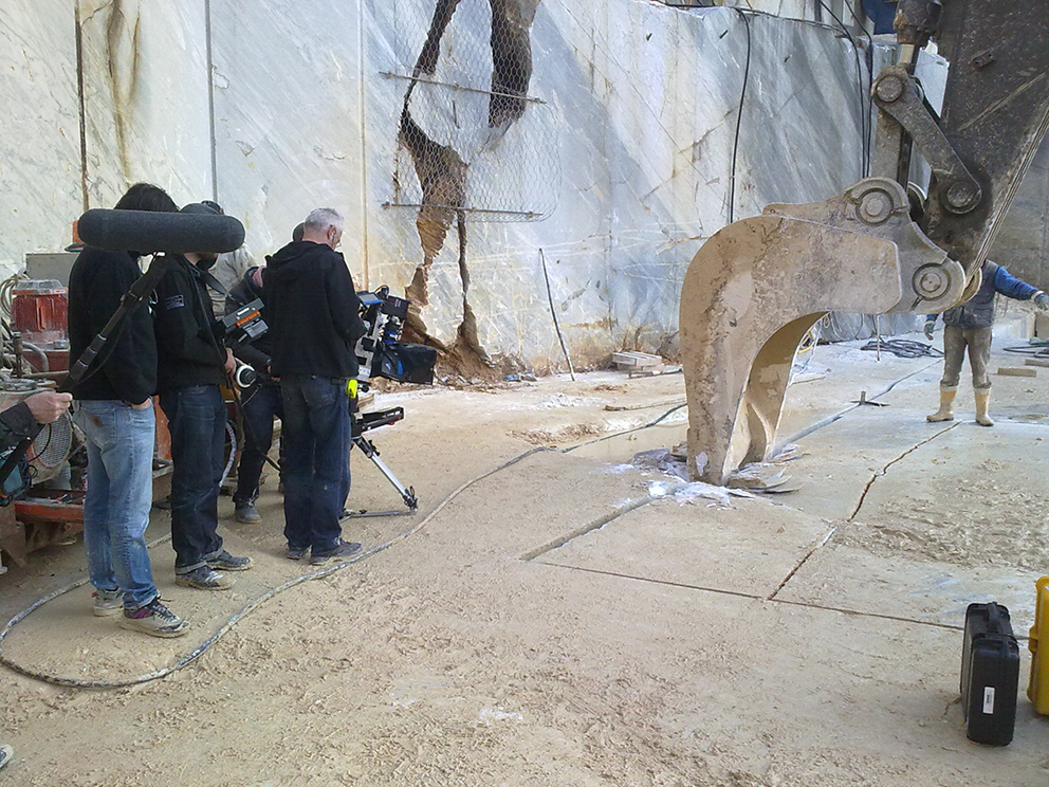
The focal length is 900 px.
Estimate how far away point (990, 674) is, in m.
2.422
